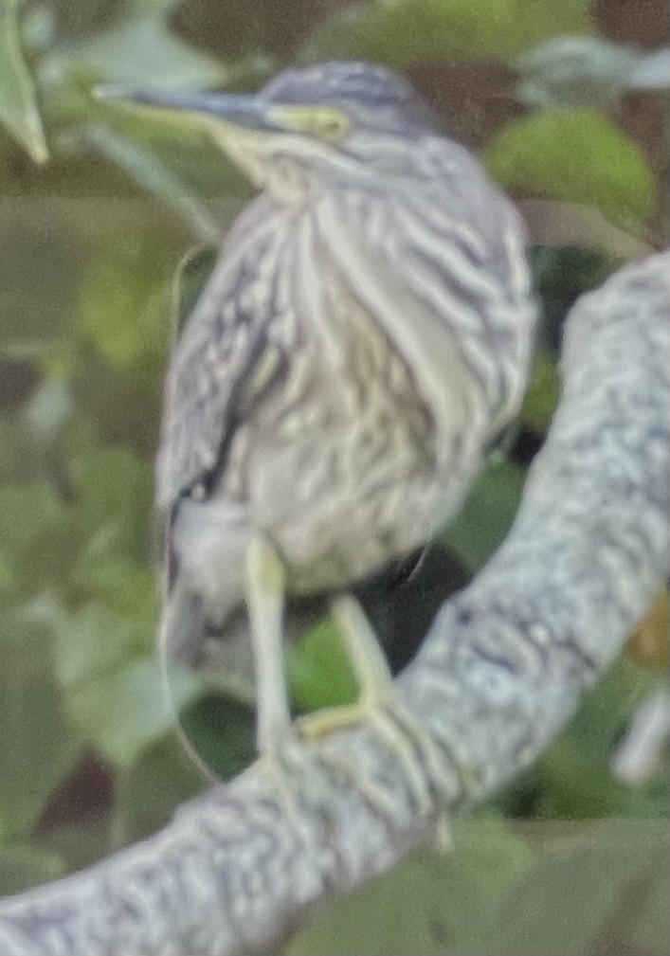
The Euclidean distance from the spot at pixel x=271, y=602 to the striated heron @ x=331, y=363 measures 8.7 cm.
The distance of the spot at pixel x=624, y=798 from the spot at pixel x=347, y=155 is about 25.1 cm.
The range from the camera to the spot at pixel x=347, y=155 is 57.5 cm.
